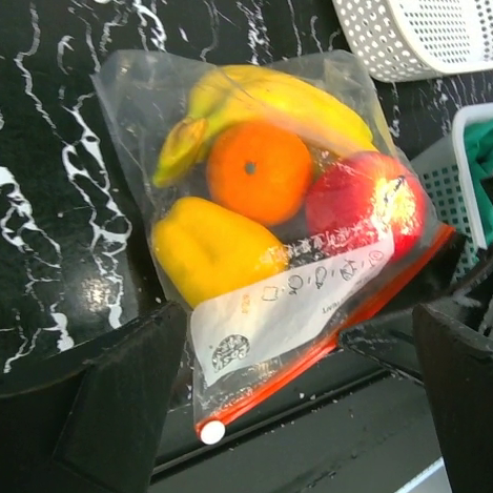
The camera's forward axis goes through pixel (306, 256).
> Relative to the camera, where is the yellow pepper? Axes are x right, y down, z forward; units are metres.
(-0.058, -0.003, 0.253)
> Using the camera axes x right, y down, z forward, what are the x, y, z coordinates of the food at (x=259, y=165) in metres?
(-0.031, -0.059, 0.266)
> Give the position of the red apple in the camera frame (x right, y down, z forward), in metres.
(0.037, -0.038, 0.253)
